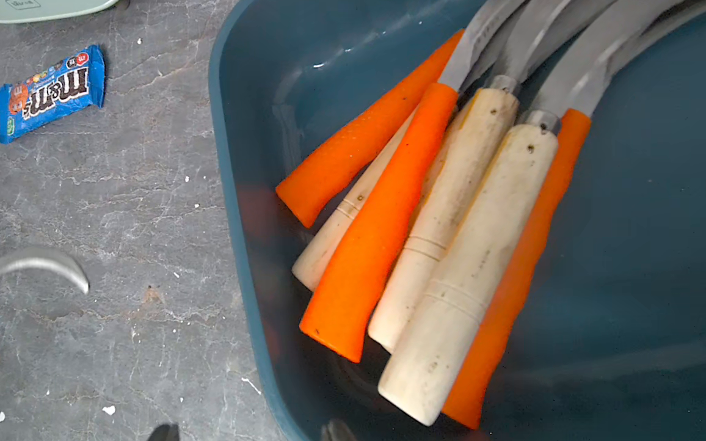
lens-to-surface at (x=60, y=425) distance	11 in
distant one of the surface at (x=54, y=324), the bundled sickles at (x=435, y=227)	the surface at (x=54, y=324)
straight-line distance the bundled sickles at (x=435, y=227) to the surface at (x=60, y=425)	12 in
the surface at (x=105, y=427) compared to the surface at (x=386, y=245), nearer	the surface at (x=386, y=245)
the surface at (x=686, y=270) camera distance	9 in
estimated depth of the surface at (x=241, y=115)	9 in
depth of the surface at (x=402, y=155)	9 in
